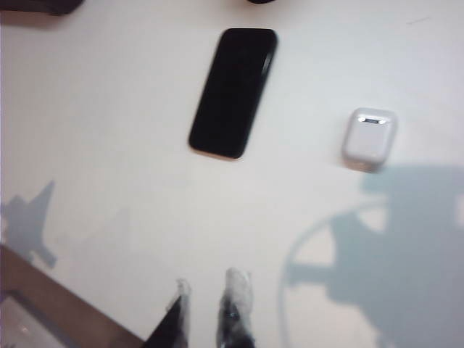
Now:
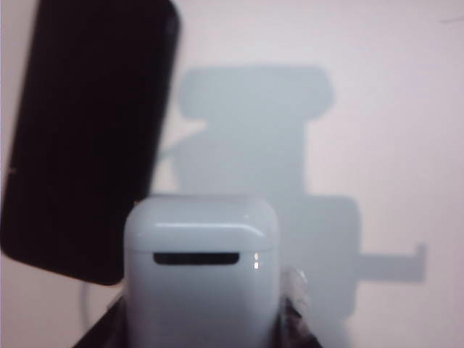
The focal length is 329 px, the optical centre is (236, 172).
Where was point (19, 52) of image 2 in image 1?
[209, 64]
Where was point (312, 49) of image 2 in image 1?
[340, 46]
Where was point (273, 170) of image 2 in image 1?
[318, 103]
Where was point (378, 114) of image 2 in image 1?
[372, 71]
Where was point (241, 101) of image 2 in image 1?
[304, 73]
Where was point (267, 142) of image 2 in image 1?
[316, 90]
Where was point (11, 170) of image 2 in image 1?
[202, 111]
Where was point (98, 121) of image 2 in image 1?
[240, 86]
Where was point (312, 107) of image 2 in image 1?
[339, 72]
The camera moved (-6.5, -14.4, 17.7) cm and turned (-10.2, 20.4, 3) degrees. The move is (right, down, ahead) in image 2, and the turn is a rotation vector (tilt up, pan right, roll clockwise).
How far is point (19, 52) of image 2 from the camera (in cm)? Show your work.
Same point in image 1: (209, 64)
Lens distortion: small
Without the rotation = (209, 64) rotated by (10.2, -20.4, -3) degrees = (65, -17)
Shift in y = -17 - 52 = -69 px
Pixels from centre = -17 - 172 = -189 px
Depth = (focal length * move down - pixels from centre * move ahead) / shift = (329 * (-14.4) - (-189) * 17.7) / (-69) = (-4737.6 - (-3345.3)) / (-69) = -1392.3 / (-69) = 20.2 cm
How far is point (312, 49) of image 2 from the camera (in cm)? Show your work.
Same point in image 1: (340, 46)
Lens distortion: small
Without the rotation = (340, 46) rotated by (10.2, -20.4, -3) degrees = (214, -22)
Shift in x = 214 - 312 = -98 px
Pixels from centre = 214 - 236 = -22 px
Depth = (focal length * move right - pixels from centre * move ahead) / shift = (329 * (-6.5) - (-22) * 17.7) / (-98) = (-2138.5 - (-389.4)) / (-98) = -1749.1 / (-98) = 17.8 cm
